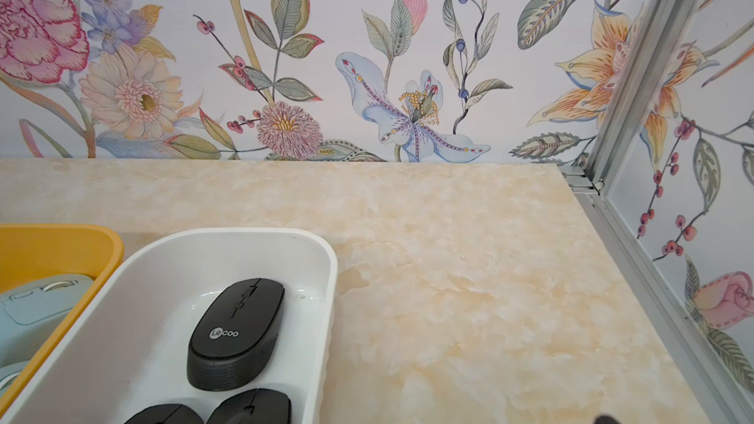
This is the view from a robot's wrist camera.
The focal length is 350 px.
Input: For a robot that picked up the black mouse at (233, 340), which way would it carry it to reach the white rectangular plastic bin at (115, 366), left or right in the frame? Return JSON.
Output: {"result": "left"}
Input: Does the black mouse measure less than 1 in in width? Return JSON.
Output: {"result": false}
